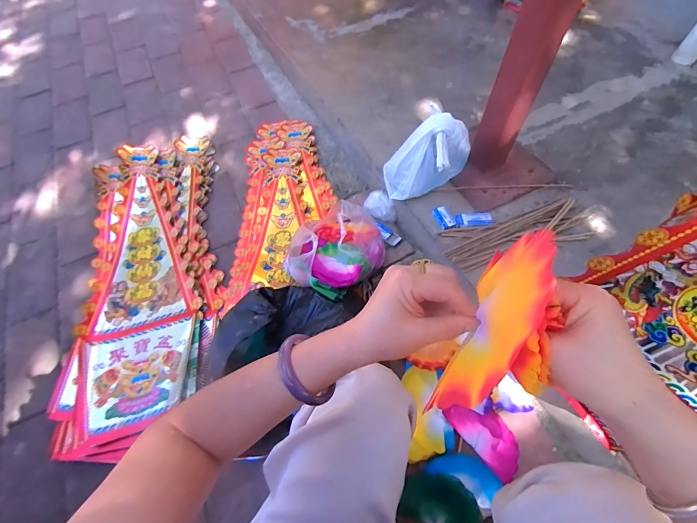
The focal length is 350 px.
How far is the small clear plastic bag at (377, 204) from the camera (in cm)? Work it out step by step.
Opposite edges: (363, 206), (394, 206)
Real size ≈ 9.7 cm
Size in the image = 394 - 363 = 31 px
Distance from the camera = focal length · real size / size in the image = 350 · 9.7 / 31 = 109.5 cm
